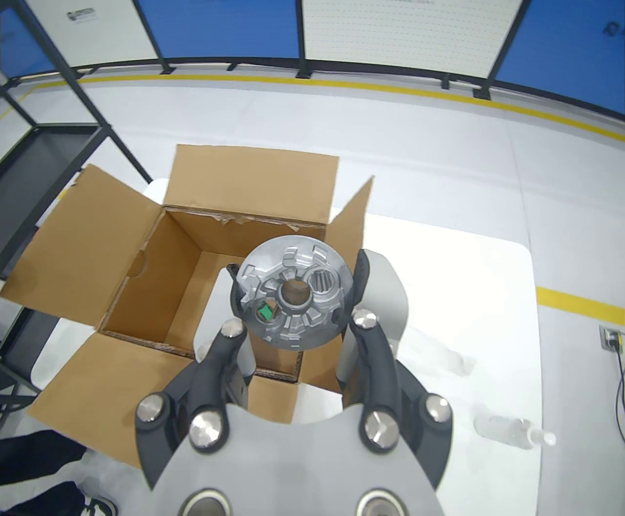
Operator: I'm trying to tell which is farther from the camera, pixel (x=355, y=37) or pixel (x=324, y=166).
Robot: That would be pixel (x=355, y=37).
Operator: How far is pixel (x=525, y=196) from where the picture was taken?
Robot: The camera is 132.9 cm from pixel (x=525, y=196).
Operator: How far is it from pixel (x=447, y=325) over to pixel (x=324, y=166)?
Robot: Straight line: 37.4 cm.
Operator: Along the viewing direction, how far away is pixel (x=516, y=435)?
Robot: About 29.3 cm from the camera.
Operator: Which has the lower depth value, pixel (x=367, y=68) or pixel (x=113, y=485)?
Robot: Pixel (x=113, y=485) is closer to the camera.
